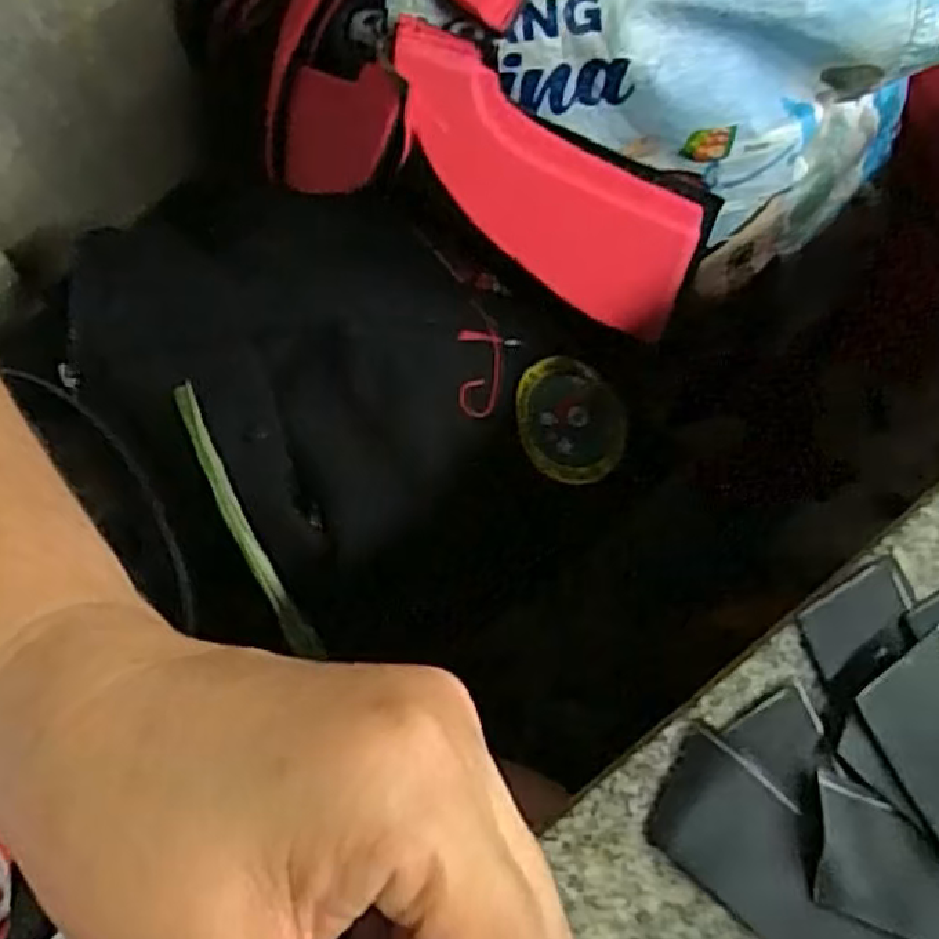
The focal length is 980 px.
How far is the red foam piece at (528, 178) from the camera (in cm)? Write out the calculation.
Edges: (389, 60), (691, 268)
Actual size ≈ 16.9 cm
Size in pixels = √((691 - 389)² + (268 - 60)²) = 367 px
Depth = focal length × actual size / size in pixels = 980 × 16.9 / 367 = 45.1 cm
